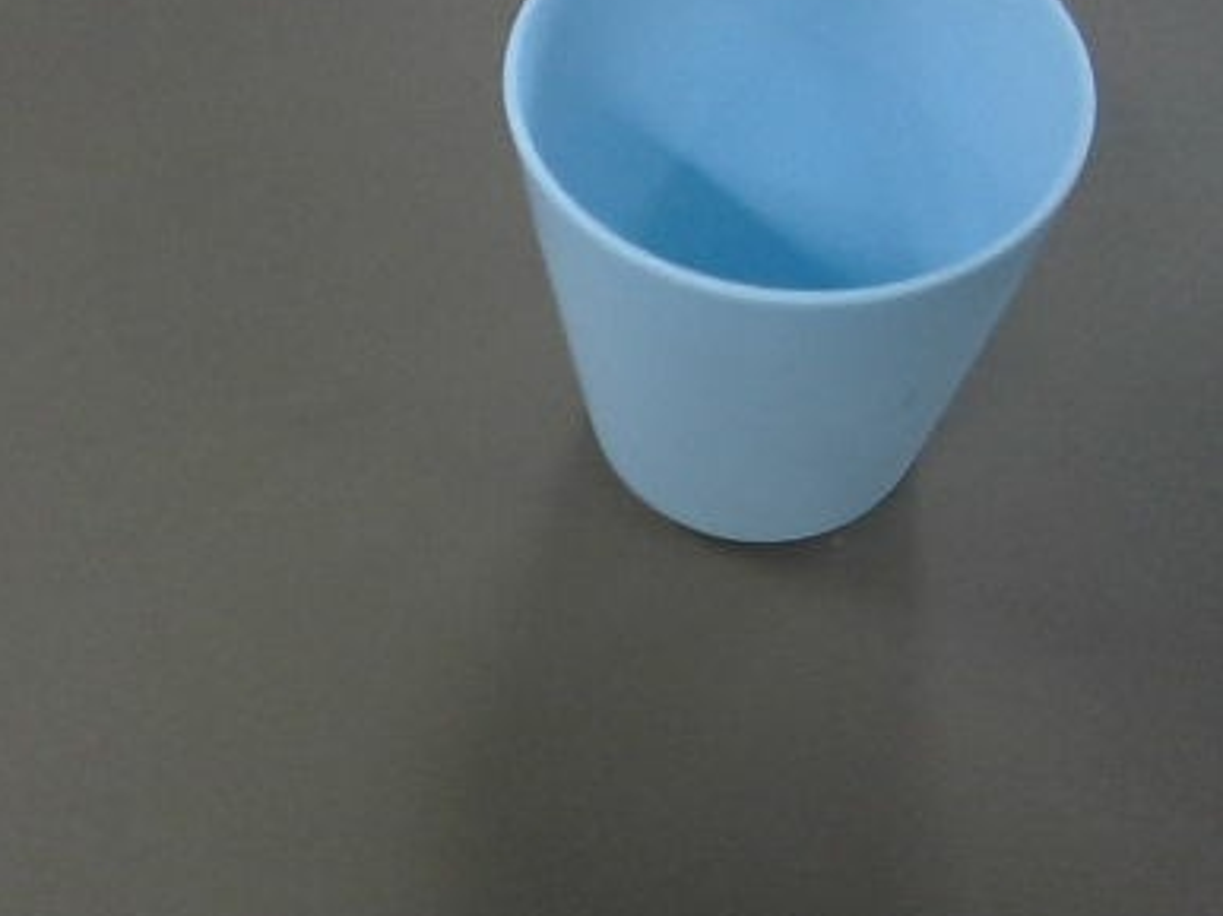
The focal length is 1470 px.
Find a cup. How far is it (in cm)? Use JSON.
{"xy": [800, 103], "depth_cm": 22.7}
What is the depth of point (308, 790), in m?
0.231
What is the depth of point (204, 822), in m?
0.229
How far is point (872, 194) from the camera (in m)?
0.232
